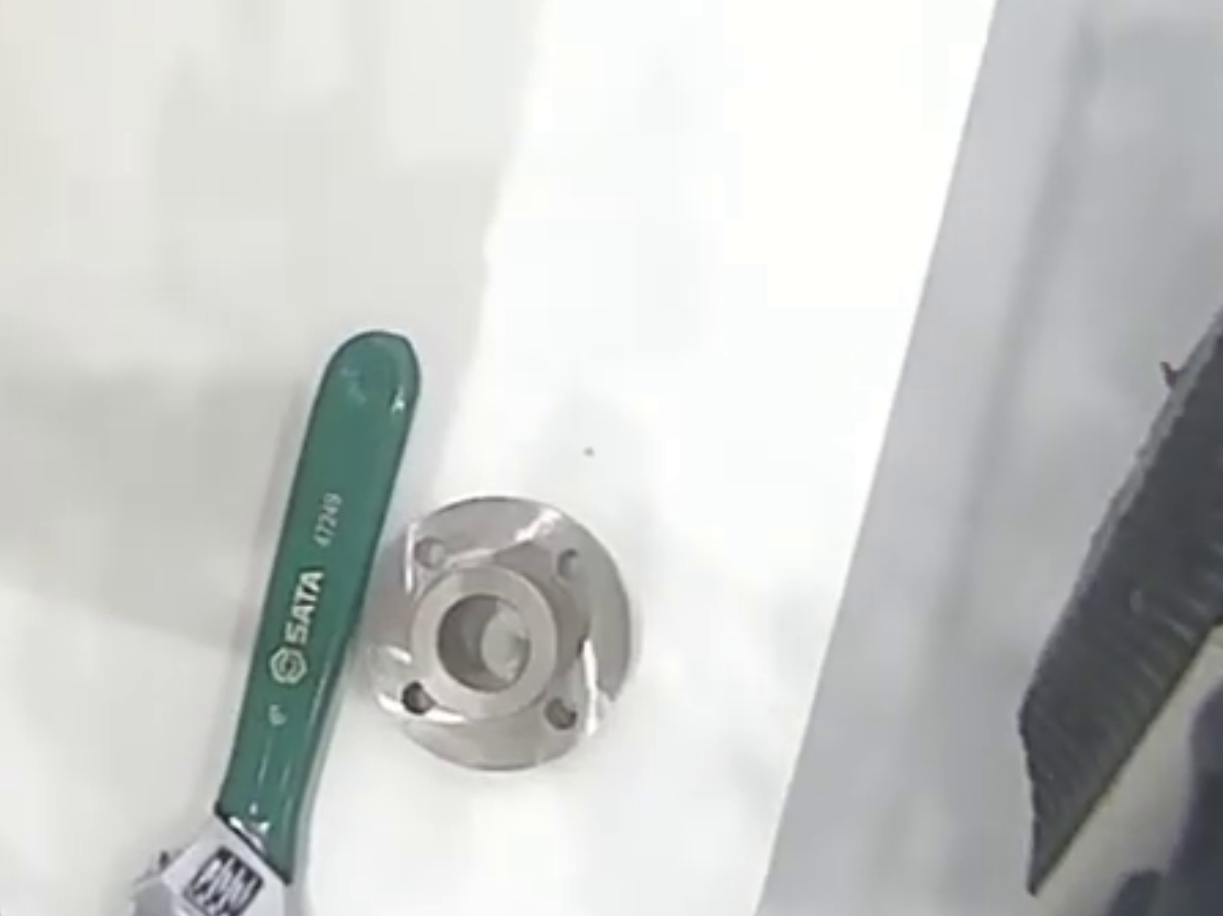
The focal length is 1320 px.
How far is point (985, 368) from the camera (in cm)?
86.9
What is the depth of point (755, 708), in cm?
27.0
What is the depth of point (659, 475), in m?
0.28
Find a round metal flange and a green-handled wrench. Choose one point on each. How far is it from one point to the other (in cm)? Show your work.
Round metal flange: at (500, 637), depth ~ 26.3 cm
Green-handled wrench: at (220, 909), depth ~ 27.5 cm
Gap across the image ~ 8.3 cm
Depth gap = 27.5 - 26.3 = 1.2 cm
Distance = sqrt(gap across the image**2 + depth gap**2) = sqrt(8.3**2 + 1.2**2) = 8.4 cm
